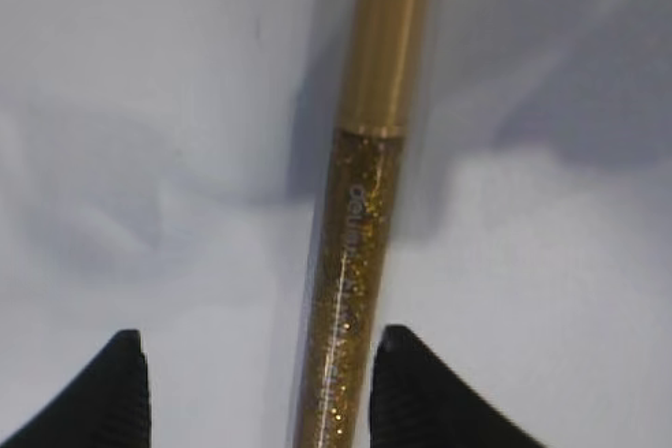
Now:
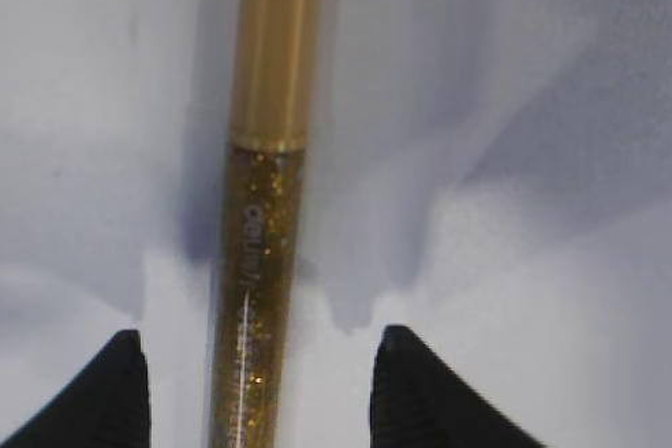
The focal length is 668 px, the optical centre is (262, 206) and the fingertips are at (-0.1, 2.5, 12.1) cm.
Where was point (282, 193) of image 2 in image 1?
[382, 174]
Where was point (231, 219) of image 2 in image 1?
[335, 196]
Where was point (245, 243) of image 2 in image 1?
[347, 219]
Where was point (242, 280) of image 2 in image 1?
[341, 252]
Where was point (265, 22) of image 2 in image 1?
[377, 21]
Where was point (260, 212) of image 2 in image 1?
[362, 191]
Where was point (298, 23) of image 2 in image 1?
[407, 23]
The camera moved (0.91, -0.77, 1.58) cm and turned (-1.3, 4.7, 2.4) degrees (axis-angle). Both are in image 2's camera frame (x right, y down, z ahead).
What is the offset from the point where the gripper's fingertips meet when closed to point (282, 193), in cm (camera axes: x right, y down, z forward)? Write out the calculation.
In image 1: (382, 174)
Lens distortion: small
With the camera's turn undone = (382, 174) rotated by (1.3, -4.7, -2.4) degrees = (325, 155)
Shift in x = 325 - 282 = 43 px
Pixels from centre = 325 - 262 = 63 px
Depth = (focal length · move right - pixels from centre · move ahead) / shift = (668 · 0.91 - 63 · 1.58) / 43 = (607.88 - 99.54) / 43 = 508.34 / 43 = 11.8 cm
Right of the camera = (x - centre x) · depth / focal length = (282 - 262) · 11.8 / 668 = 0.4 cm
Down from the camera = (y - centre y) · depth / focal length = (193 - 206) · 11.8 / 668 = -0.2 cm
Offset = (right, down, depth) - fingertips = (0.4, -0.2, 11.8) - (-0.1, 2.5, 12.1) = (0.5, -2.7, -0.3) cm
Between the fingers? no
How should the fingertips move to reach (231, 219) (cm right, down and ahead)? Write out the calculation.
In image 1: (335, 196)
Lens distortion: small
With the camera's turn undone = (335, 196) rotated by (1.3, -4.7, -2.4) degrees = (279, 179)
Shift in x = 279 - 231 = 48 px
Pixels from centre = 279 - 262 = 17 px
Depth = (focal length · move right - pixels from centre · move ahead) / shift = (668 · 0.91 - 17 · 1.58) / 48 = (607.88 - 26.86) / 48 = 581.02 / 48 = 12.1 cm
Right of the camera = (x - centre x) · depth / focal length = (231 - 262) · 12.1 / 668 = -0.6 cm
Down from the camera = (y - centre y) · depth / focal length = (219 - 206) · 12.1 / 668 = 0.2 cm
Offset = (right, down, depth) - fingertips = (-0.6, 0.2, 12.1) - (-0.1, 2.5, 12.1) = (-0.5, -2.3, 0.0) cm
Between the fingers? no
